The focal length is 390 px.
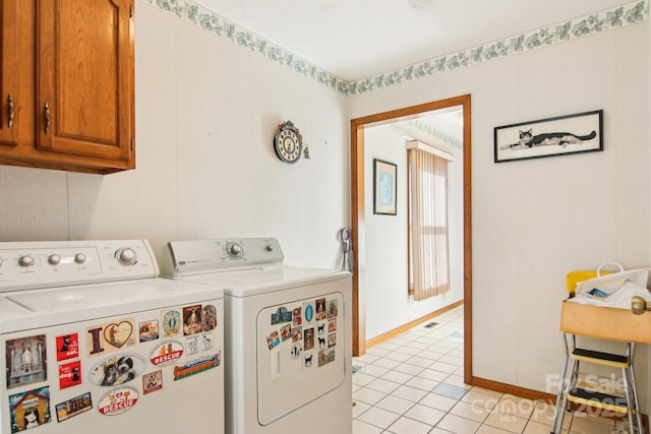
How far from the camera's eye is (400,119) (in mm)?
3244

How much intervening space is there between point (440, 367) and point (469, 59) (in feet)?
7.91

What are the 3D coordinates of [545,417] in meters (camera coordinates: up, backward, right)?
(-1.21, -2.36, 1.33)

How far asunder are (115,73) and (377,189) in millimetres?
2722

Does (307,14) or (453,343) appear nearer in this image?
(307,14)

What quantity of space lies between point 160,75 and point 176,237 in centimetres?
86

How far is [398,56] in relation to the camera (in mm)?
2936

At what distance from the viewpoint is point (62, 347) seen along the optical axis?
3.42 ft

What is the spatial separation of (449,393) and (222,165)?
2167 millimetres

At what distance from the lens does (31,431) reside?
3.22 feet

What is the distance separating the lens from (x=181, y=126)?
216 cm

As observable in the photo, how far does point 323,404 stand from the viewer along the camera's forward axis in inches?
70.7

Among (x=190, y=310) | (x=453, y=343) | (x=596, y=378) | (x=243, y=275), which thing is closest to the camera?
(x=190, y=310)

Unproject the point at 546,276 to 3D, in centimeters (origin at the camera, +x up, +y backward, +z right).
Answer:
(-39, -254, 144)

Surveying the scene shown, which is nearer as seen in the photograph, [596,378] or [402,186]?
[596,378]

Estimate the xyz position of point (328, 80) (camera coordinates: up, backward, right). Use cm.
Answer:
(113, -326, 2)

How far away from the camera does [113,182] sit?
1878 mm

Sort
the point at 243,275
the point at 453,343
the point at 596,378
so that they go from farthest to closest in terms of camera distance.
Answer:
the point at 453,343 → the point at 596,378 → the point at 243,275

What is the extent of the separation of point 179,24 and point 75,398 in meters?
1.91

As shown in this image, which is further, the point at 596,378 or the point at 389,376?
the point at 389,376

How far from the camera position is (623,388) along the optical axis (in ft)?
7.17

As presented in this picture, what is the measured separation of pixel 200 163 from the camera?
225 centimetres

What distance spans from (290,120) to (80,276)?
1.79 metres
